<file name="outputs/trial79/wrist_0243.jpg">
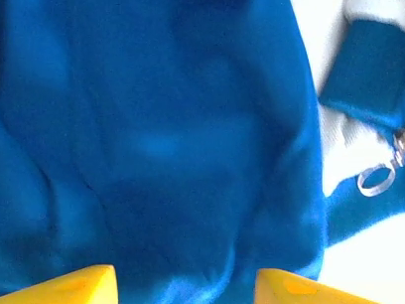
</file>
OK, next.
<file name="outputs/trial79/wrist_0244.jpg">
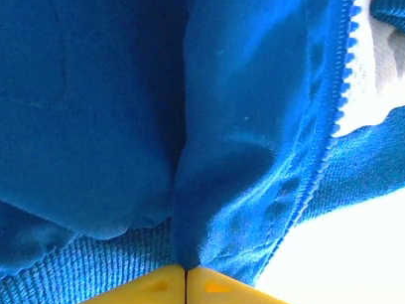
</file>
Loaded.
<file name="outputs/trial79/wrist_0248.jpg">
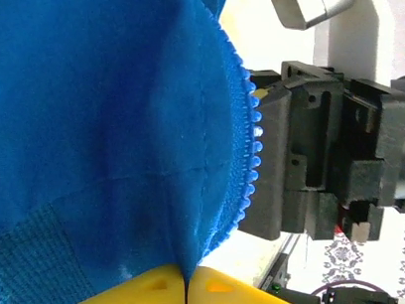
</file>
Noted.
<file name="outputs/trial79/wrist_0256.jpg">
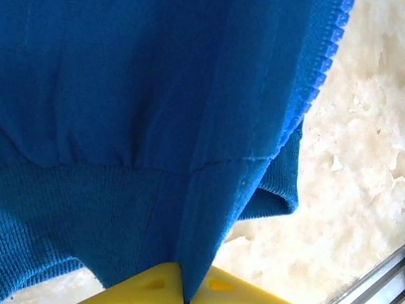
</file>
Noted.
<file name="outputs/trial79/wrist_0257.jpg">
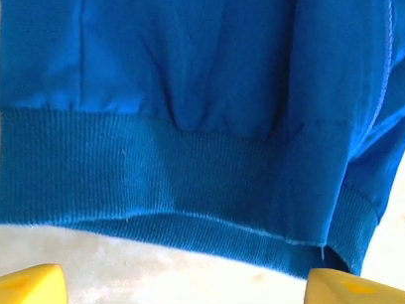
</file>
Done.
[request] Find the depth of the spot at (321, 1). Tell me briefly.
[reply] Depth: 164 mm.
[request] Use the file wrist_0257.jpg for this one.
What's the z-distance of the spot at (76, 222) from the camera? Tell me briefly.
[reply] It's 169 mm away.
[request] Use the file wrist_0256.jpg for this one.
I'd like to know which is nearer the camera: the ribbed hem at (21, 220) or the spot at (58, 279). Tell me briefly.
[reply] That's the ribbed hem at (21, 220).
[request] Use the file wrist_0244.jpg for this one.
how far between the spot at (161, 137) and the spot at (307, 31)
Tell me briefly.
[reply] My estimate is 48 mm.
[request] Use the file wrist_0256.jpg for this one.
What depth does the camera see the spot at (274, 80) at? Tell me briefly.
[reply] The spot at (274, 80) sits about 85 mm away.
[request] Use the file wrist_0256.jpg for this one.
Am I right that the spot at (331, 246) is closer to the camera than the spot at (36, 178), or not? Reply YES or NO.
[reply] NO.
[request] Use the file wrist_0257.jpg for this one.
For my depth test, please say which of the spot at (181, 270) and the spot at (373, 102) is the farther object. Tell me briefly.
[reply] The spot at (181, 270) is further away.
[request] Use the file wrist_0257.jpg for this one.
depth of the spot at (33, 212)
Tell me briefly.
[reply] Approximately 146 mm.
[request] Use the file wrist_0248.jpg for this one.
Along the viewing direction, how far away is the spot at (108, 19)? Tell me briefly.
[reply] It's 129 mm away.
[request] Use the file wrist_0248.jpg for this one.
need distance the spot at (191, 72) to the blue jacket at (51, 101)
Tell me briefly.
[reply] They're about 45 mm apart.
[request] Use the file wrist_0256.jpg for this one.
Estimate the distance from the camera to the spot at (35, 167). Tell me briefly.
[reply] Around 147 mm.
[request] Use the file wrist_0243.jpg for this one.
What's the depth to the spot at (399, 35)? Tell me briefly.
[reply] Approximately 183 mm.
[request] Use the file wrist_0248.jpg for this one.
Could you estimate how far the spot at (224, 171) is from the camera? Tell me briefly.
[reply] Approximately 119 mm.
